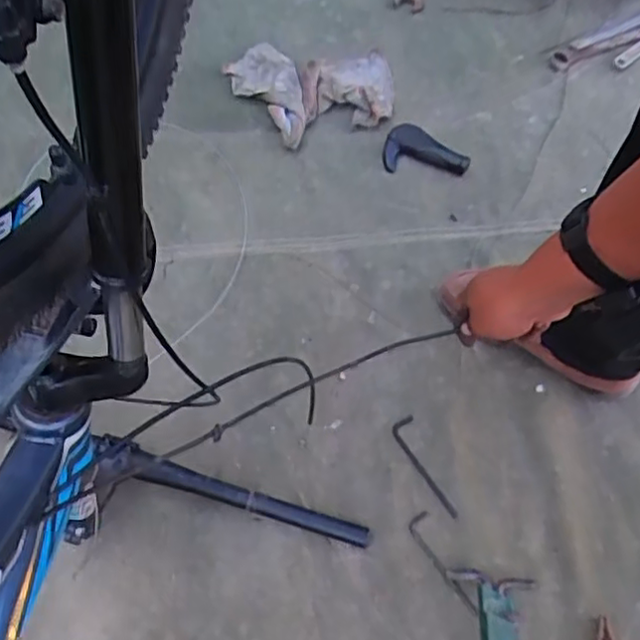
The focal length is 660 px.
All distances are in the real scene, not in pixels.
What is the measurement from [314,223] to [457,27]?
402mm

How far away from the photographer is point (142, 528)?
67.5cm

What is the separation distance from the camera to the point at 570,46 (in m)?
1.04

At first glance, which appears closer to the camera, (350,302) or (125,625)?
(125,625)

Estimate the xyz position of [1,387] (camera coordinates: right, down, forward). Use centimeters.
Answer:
(-20.3, 4.3, 42.2)

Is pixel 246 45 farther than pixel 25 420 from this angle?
Yes

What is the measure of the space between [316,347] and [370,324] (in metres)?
0.08

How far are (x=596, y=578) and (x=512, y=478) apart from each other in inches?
5.16

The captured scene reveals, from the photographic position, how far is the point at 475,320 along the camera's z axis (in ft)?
1.95

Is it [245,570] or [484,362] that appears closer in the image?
[245,570]

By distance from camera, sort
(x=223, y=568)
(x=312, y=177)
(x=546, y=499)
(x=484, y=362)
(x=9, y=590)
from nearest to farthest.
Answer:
1. (x=9, y=590)
2. (x=223, y=568)
3. (x=546, y=499)
4. (x=484, y=362)
5. (x=312, y=177)

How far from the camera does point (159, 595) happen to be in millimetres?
662

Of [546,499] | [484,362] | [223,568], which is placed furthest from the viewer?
[484,362]

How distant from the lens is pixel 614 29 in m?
1.06

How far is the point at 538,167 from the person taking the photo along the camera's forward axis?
939 millimetres

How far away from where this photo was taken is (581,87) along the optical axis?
1.02 meters

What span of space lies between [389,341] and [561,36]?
0.60 metres

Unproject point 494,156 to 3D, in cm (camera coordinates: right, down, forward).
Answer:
(24.7, -23.1, 93.4)

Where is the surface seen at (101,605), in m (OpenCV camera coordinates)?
(-0.224, 0.293, 0.676)

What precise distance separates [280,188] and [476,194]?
0.904 ft

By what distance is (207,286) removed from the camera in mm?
885

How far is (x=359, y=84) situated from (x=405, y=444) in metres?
0.55

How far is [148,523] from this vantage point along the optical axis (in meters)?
0.68
